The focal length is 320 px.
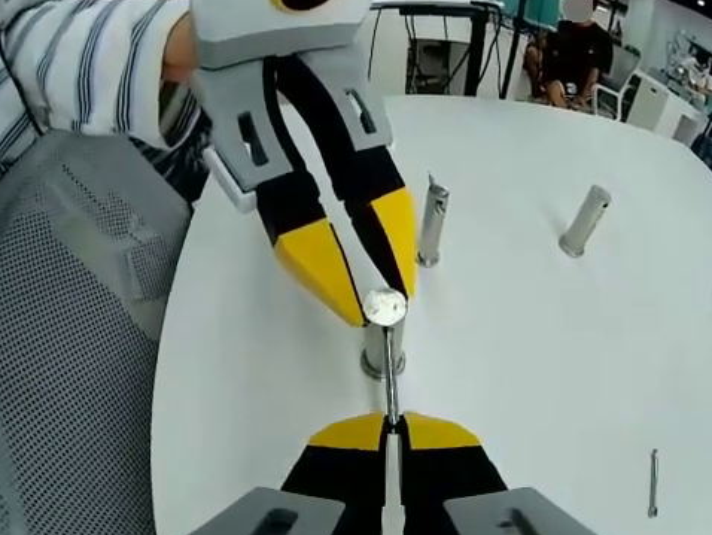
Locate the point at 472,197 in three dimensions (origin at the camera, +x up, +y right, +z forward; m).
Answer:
(0.067, 0.109, 0.278)

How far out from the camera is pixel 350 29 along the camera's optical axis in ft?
0.377

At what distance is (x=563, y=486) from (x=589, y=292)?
0.153 metres

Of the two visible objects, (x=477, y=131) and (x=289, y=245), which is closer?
(x=289, y=245)

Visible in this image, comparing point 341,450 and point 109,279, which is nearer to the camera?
point 341,450

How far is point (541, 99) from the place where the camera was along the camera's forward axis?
1.644m

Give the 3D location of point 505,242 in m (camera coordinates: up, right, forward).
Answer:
(0.022, 0.124, 0.241)

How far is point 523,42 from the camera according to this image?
139.9 centimetres

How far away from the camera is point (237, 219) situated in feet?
0.892

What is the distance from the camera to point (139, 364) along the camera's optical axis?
7.81 inches

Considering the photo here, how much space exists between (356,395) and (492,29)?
2078 mm

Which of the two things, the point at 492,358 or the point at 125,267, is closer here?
the point at 492,358

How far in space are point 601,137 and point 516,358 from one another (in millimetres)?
491

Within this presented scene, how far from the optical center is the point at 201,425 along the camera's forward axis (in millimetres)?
158

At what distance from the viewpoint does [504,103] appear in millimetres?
450

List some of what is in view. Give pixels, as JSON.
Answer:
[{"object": "short metal pin", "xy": [382, 343]}]

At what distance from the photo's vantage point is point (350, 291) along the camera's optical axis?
12.4 cm

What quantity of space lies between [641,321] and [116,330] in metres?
0.426
